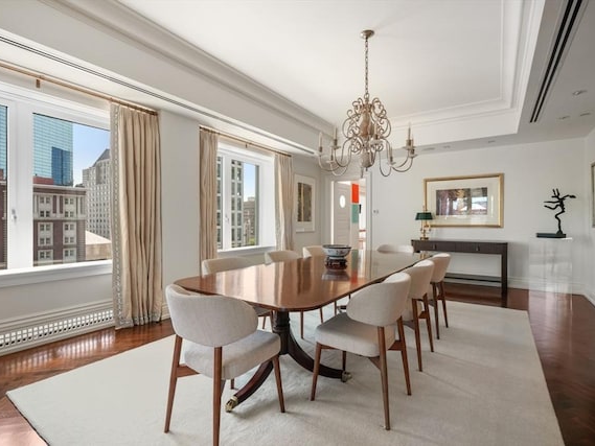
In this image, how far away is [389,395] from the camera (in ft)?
6.54

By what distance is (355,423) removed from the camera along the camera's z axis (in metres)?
1.73

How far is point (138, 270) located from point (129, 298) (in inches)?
11.9

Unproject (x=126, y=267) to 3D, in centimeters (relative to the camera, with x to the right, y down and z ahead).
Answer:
(-179, 47, 332)

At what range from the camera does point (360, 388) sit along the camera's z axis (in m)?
2.09

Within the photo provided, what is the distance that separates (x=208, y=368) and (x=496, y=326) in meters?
3.07

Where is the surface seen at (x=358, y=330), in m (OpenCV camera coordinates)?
(0.38, 0.68, 1.96)

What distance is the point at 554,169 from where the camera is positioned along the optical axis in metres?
4.86

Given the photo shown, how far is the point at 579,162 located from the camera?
15.4ft

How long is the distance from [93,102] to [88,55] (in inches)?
31.9

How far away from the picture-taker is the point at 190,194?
4000 mm

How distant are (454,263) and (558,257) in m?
1.51

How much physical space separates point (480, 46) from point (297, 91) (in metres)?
2.14

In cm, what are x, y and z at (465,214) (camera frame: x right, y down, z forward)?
(300, -15, 551)

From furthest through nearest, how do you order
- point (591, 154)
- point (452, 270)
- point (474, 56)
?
1. point (452, 270)
2. point (591, 154)
3. point (474, 56)

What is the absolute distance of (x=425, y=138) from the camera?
5.14 metres

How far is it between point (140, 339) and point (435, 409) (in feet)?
8.50

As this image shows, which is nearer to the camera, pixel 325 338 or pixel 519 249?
pixel 325 338

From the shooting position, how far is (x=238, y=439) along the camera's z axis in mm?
1617

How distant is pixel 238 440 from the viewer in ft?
5.28

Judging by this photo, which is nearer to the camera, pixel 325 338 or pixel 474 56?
pixel 325 338

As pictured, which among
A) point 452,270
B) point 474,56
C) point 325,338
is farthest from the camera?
point 452,270

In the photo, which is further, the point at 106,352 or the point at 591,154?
the point at 591,154
